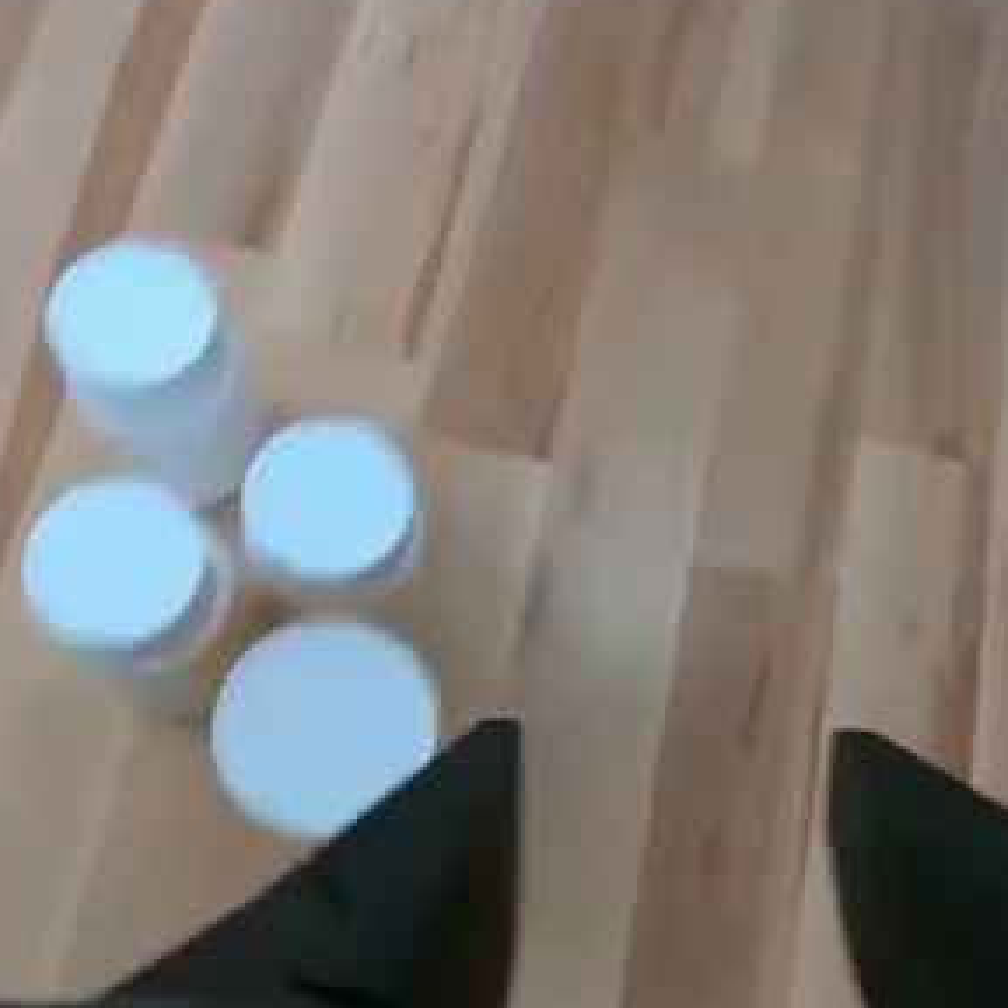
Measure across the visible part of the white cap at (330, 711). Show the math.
Actual size ≈ 4.6 cm
Endpoints: (229, 793), (409, 649)
Size in the image = sqrt((409 - 229)^2 + (793 - 649)^2) = 231 px
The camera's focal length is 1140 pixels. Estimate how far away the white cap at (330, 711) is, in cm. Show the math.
Distance = focal length * actual size / size in the image = 1140 * 4.6 / 231 = 22.7 cm
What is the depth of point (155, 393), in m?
0.25
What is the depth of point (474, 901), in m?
0.08
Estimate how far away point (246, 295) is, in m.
0.33
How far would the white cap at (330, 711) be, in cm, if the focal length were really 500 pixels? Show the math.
Distance = focal length * actual size / size in the image = 500 * 4.6 / 231 = 10.0 cm
